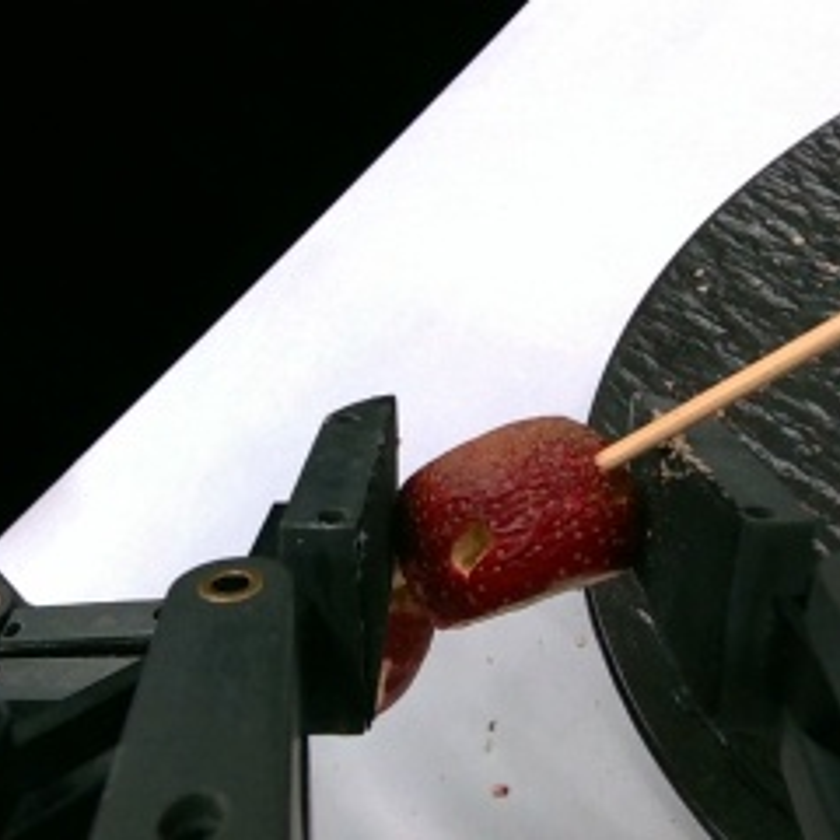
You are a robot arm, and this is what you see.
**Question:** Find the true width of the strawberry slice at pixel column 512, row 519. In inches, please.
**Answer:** My estimate is 1.2 inches.

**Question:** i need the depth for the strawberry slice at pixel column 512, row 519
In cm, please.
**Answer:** I'd say 9.0 centimetres.

